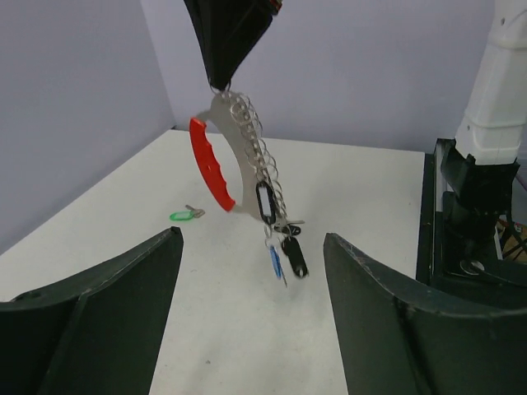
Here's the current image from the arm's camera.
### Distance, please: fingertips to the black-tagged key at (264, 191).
Approximately 19.2cm

